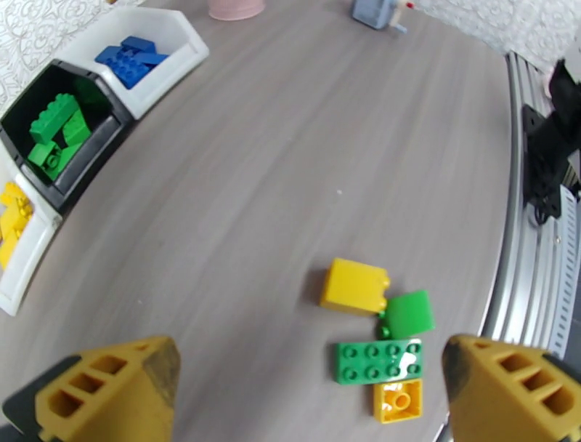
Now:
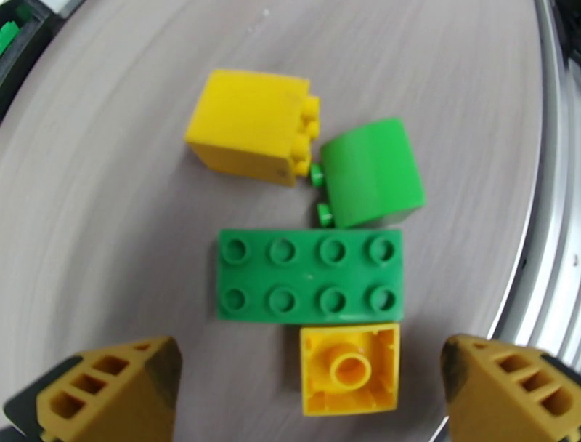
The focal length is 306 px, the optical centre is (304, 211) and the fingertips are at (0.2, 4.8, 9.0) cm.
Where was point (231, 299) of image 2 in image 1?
[349, 374]
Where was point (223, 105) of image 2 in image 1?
[345, 281]
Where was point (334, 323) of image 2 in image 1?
[394, 380]
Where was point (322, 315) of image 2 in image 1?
[390, 377]
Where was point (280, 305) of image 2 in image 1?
[372, 375]
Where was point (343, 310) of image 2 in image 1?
[399, 374]
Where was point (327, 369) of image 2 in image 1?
[391, 401]
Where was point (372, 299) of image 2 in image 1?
[411, 369]
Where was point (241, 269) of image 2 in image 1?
[354, 360]
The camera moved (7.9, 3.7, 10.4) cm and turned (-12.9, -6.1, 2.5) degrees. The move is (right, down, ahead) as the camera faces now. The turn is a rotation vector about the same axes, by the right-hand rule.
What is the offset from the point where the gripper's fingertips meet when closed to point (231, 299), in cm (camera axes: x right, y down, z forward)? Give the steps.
In image 1: (349, 374)
Lens distortion: too large to triangulate
Depth by eye ≈ 9.6 cm
Right of the camera ≈ -2.4 cm
Down from the camera ≈ 2.9 cm
Offset = (right, down, depth) − fingertips = (-2.4, 2.9, 9.6) − (0.2, 4.8, 9.0) = (-2.6, -1.9, 0.6) cm
Between the fingers? maybe
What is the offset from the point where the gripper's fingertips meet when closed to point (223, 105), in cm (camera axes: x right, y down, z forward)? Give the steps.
In image 1: (345, 281)
Lens distortion: small
With the camera's turn undone = (345, 281) rotated by (12.9, 6.1, -2.5) degrees = (379, 209)
Parallax in x = 379 − 223 = 156 px
Pixels from centre = 379 − 304 = 75 px
Depth = (focal length × move right − pixels from centre × move ahead) ÷ parallax = (306 × 7.9 − 75 × 10.4) ÷ 156 = (2417.4 − 780) ÷ 156 = 1637.4 ÷ 156 = 10.5 cm
Right of the camera ≈ -3.0 cm
Down from the camera ≈ -3.9 cm
Offset = (right, down, depth) − fingertips = (-3.0, -3.9, 10.5) − (0.2, 4.8, 9.0) = (-3.2, -8.7, 1.5) cm
Between the fingers? no
